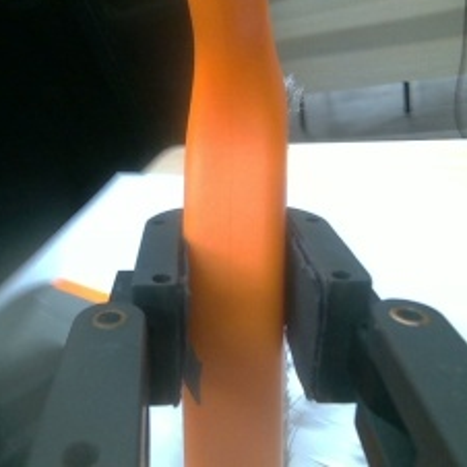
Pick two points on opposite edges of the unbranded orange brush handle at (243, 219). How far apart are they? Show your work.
True size ≈ 2.0 cm
Opposite edges: (184, 219), (284, 219)
Apparent size = 284 − 184 = 100 px
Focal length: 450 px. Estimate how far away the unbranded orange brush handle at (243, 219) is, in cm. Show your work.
Depth = focal length × true size ÷ apparent size = 450 × 2.0 ÷ 100 = 9.0 cm
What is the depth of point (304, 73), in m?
1.520
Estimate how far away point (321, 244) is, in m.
0.086
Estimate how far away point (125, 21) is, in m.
1.189
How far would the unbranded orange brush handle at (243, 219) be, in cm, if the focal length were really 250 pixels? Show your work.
Depth = focal length × true size ÷ apparent size = 250 × 2.0 ÷ 100 = 5.0 cm
